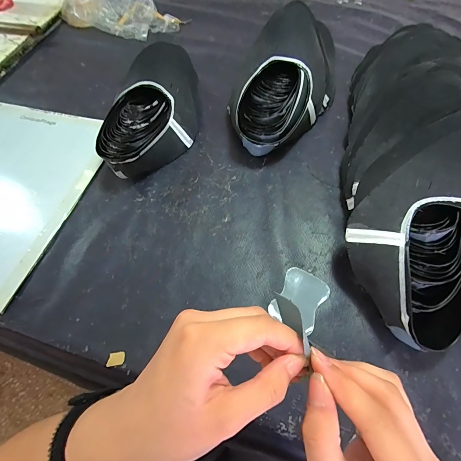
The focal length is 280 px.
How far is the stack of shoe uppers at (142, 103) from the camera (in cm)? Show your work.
Edge pixels: (182, 48), (118, 178)
Physical size ≈ 25.2 cm
Apparent size = sqrt((182 - 118)^2 + (178 - 48)^2) = 145 px
Distance from the camera = focal length * physical size / apparent size = 280 * 25.2 / 145 = 48.7 cm
